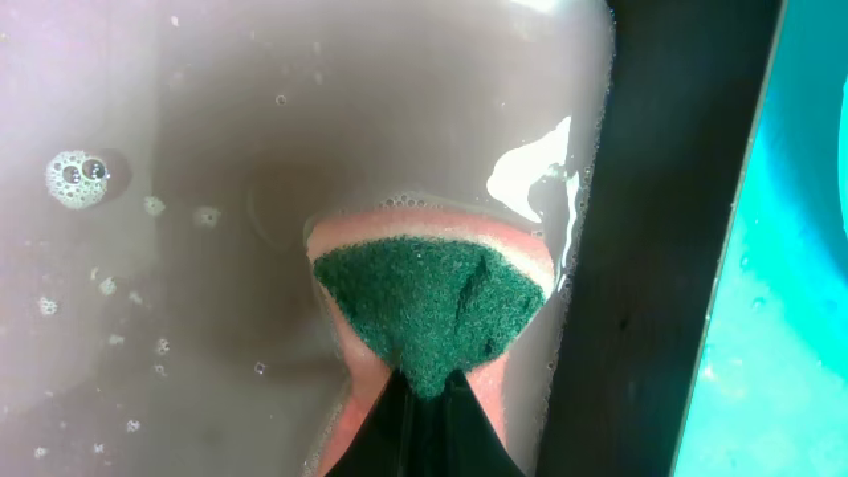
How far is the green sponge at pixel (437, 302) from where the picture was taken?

About 0.092 meters.

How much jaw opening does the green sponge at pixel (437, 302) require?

About 0.038 meters.

